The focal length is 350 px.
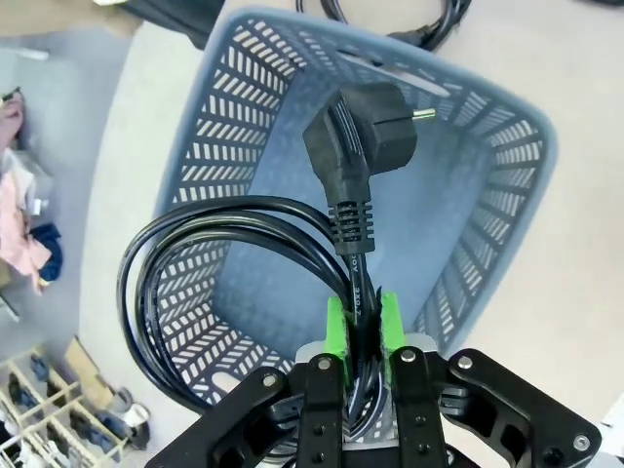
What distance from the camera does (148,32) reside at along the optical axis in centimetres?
137.2

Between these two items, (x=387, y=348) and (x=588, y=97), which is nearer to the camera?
(x=387, y=348)

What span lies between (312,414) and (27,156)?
2.612 metres

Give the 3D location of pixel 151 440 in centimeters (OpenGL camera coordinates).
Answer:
(-109.1, -135.3, -194.5)

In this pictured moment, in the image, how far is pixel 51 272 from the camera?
1848 millimetres

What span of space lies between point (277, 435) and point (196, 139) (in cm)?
20.6

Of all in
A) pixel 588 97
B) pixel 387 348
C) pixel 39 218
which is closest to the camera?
pixel 387 348

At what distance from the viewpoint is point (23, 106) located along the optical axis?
1.769 meters

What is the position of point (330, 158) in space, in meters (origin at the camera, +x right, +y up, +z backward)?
(0.006, 0.029, -0.127)

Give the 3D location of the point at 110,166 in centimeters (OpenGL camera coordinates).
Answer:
(-102.4, 37.0, -156.3)

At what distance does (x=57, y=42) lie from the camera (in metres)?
1.589

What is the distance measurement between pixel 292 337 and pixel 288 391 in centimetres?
27.1

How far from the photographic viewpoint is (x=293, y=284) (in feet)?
1.154

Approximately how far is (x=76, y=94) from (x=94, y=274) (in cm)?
105.1

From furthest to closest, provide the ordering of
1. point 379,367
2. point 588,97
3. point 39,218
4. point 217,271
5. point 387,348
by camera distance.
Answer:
point 39,218 → point 217,271 → point 588,97 → point 379,367 → point 387,348

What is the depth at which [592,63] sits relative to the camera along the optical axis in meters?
0.226

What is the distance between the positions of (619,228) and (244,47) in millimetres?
367

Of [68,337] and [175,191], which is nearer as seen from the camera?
[175,191]

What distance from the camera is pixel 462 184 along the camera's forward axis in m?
0.286

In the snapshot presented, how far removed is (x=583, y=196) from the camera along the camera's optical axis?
255 millimetres

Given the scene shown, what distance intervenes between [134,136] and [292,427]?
5.613 feet

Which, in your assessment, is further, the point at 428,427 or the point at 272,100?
the point at 272,100

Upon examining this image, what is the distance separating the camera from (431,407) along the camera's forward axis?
8.1 cm
